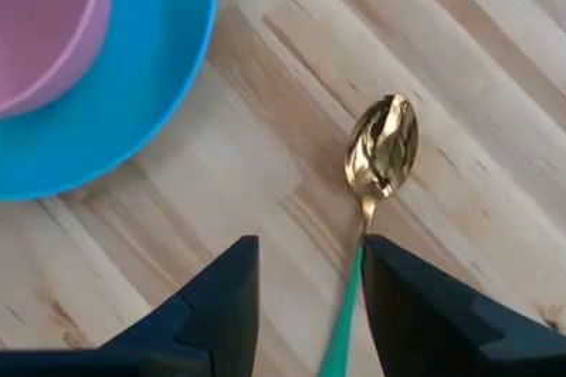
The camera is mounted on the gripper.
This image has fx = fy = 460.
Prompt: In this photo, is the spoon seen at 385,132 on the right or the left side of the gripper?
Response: Right

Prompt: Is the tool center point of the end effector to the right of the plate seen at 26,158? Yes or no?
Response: Yes

